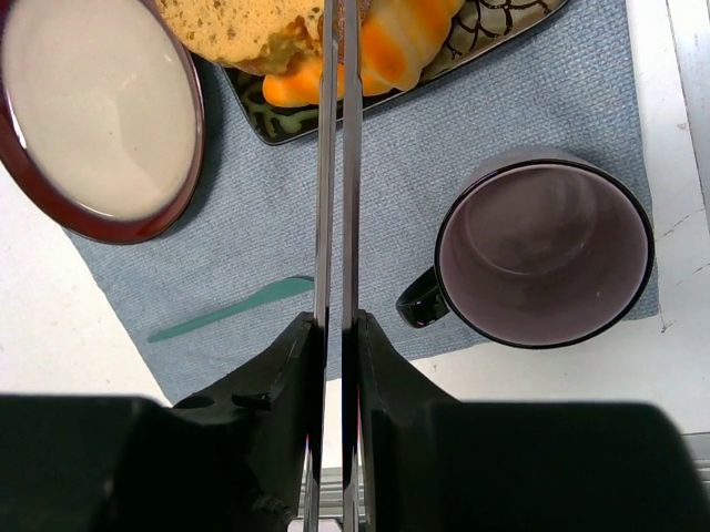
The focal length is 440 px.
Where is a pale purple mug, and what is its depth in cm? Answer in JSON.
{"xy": [544, 255], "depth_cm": 26.6}
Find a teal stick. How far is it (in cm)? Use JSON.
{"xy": [290, 287], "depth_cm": 32.8}
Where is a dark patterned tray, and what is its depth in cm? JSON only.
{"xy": [484, 24], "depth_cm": 21.9}
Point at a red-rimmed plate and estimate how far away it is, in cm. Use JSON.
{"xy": [107, 227], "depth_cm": 34.7}
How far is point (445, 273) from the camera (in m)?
0.21
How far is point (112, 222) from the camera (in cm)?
34.7
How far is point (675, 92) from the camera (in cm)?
22.1
